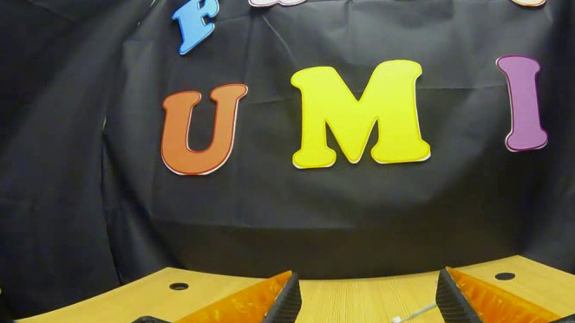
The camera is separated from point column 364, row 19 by 47.0 centimetres.
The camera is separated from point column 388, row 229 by 47.0 centimetres.
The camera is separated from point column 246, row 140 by 54.5 centimetres.
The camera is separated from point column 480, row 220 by 43.2 centimetres.
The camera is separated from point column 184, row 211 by 57.3 centimetres.
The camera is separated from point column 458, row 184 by 43.7 centimetres.
